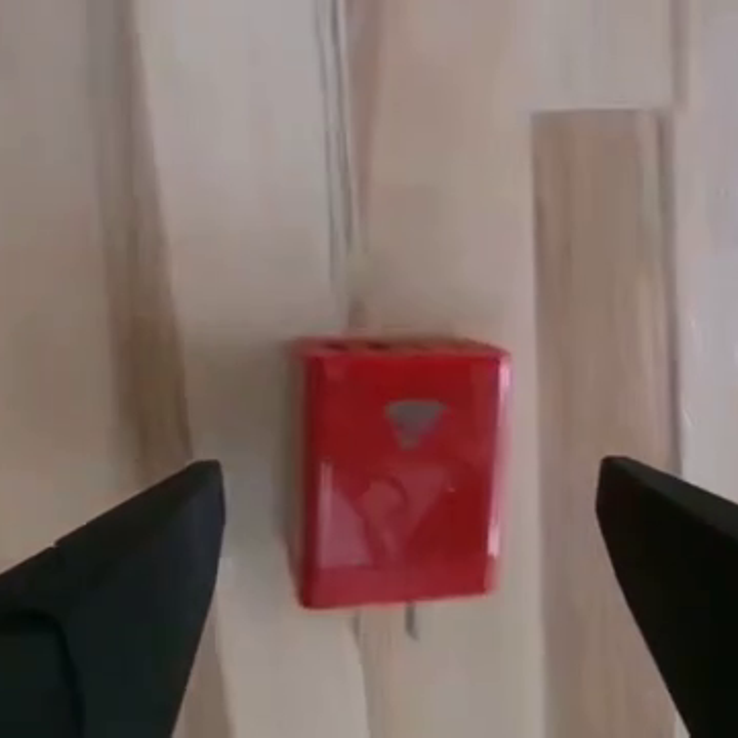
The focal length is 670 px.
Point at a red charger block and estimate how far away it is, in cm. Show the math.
Pixel: (400, 411)
Endpoints: (302, 473), (497, 473)
Size in the image = 497 - 302 = 195 px
Real size ~ 4.1 cm
Distance = focal length * real size / size in the image = 670 * 4.1 / 195 = 14.1 cm
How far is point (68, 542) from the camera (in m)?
0.074
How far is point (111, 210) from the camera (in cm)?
14.1
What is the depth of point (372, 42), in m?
0.147
